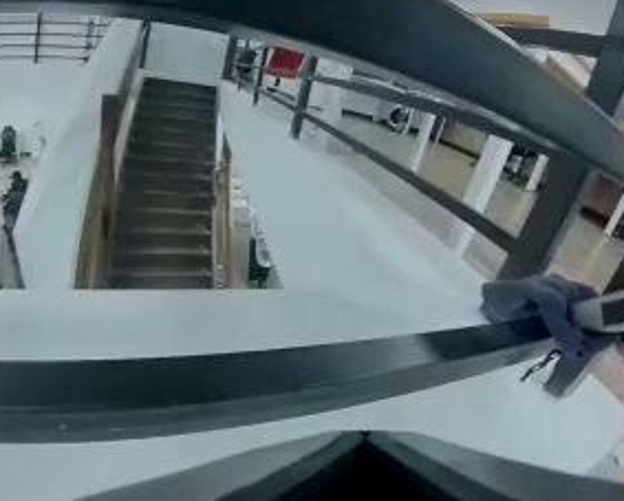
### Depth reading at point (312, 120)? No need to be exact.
around 1.5 metres

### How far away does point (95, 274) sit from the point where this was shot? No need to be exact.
around 3.3 metres

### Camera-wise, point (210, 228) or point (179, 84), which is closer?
point (210, 228)

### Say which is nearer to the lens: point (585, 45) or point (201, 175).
point (585, 45)

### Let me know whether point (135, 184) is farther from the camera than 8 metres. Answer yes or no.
no

